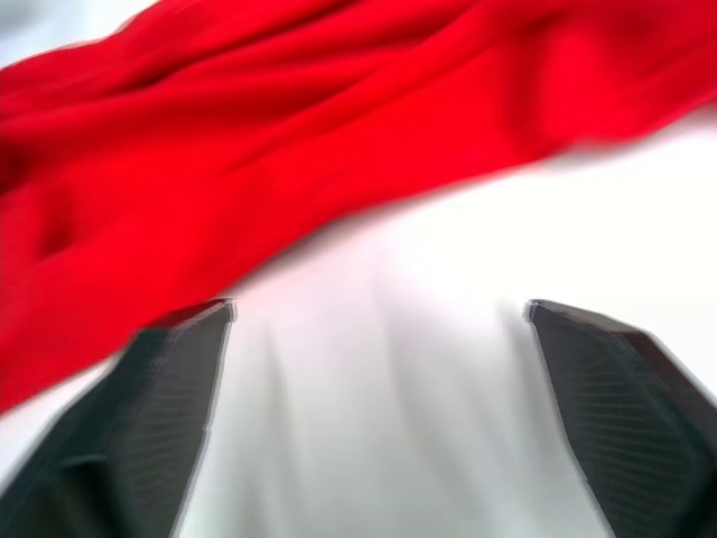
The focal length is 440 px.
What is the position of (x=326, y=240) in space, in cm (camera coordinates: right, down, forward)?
(-1.1, -0.8, 14.7)

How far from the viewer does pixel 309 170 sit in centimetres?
14.5

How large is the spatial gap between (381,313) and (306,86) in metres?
0.079

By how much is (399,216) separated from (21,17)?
0.336 meters

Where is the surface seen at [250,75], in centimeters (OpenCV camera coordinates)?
(-3.7, -6.4, 14.9)

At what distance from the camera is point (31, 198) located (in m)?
0.172

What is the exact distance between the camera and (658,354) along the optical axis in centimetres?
6.8

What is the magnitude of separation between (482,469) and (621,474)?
0.044 meters

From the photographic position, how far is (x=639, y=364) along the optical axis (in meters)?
0.066

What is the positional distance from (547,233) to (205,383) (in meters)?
0.097

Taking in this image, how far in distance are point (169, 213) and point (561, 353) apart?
0.432ft

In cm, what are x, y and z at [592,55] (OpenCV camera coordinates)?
(6.9, -6.2, 12.9)

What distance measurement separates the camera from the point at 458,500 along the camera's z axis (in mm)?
107

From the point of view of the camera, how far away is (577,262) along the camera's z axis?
4.65 inches

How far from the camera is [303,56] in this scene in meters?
0.154

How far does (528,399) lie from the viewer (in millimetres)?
109

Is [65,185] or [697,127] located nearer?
[697,127]

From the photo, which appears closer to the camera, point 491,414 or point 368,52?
point 491,414

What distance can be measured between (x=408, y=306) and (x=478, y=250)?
0.086 ft

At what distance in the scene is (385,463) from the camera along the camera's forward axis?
0.116 metres
